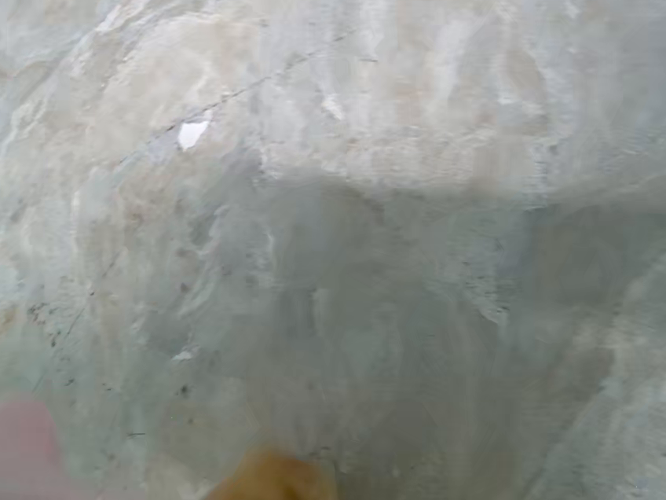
1. I want the one farther from the camera, point [638, 239] or point [298, 219].
Point [298, 219].
2. Depth check: is point [322, 196] in front of point [583, 429] from the camera's point of view? (yes/no)
No.
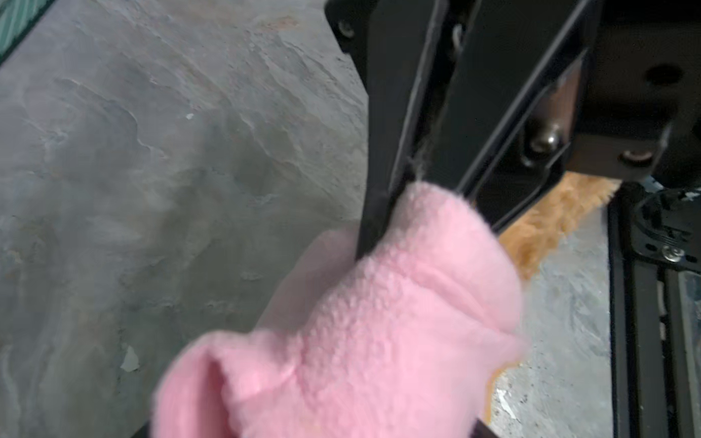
3. I want the one farther from the camera, point [264, 78] or point [109, 314].
Point [264, 78].
4. Depth check: is point [172, 246] in front of point [428, 197] from the camera's point of view? (yes/no)
No.
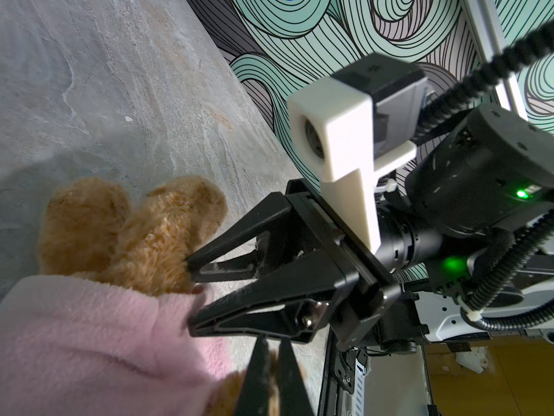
5. I want the one farther from the camera, point [81, 89] or point [232, 39].
Point [232, 39].
6. Depth check: is point [201, 60] in front of point [224, 32] from the camera's point of view? (yes/no)
Yes.
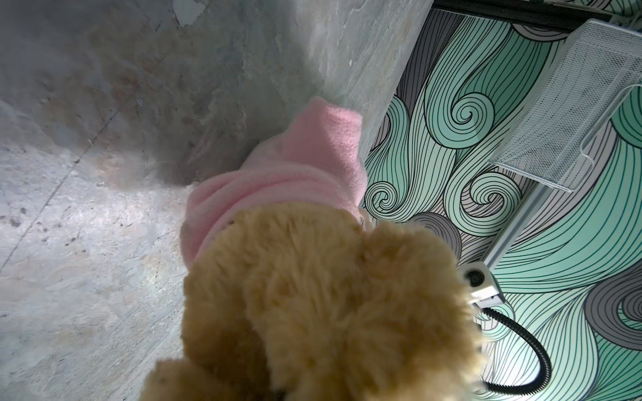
7. I want the one farther from the camera, point [199, 149] or point [49, 208].
Point [199, 149].
8. Depth check: is point [513, 378] in front of point [84, 102] from the camera's point of view? (yes/no)
No.
